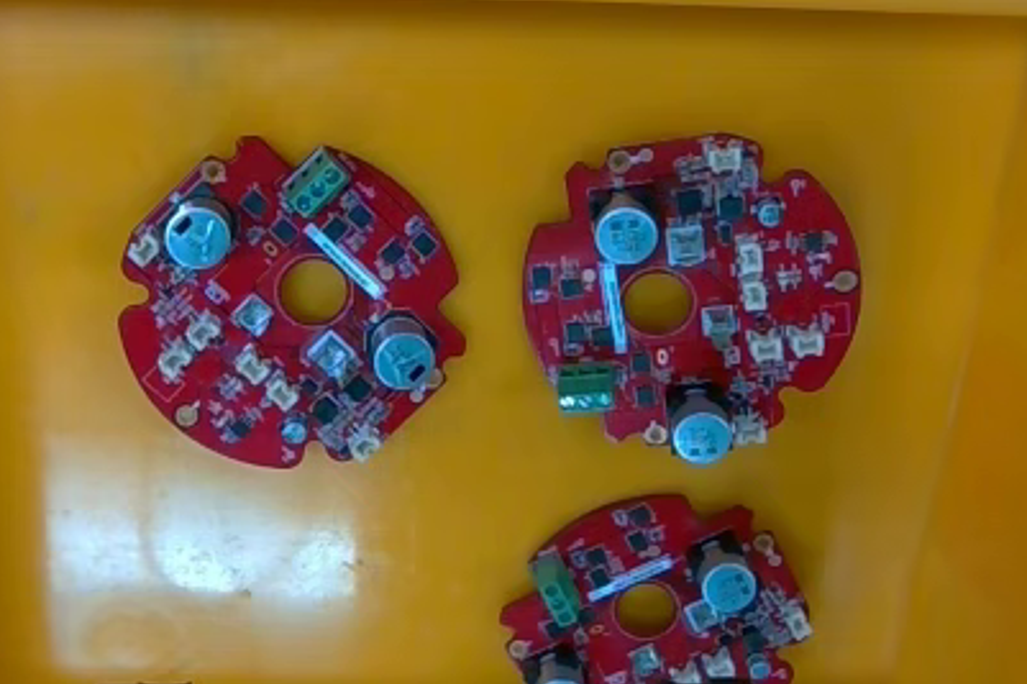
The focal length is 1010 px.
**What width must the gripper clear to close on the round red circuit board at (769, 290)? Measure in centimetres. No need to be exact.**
My estimate is 9 cm.

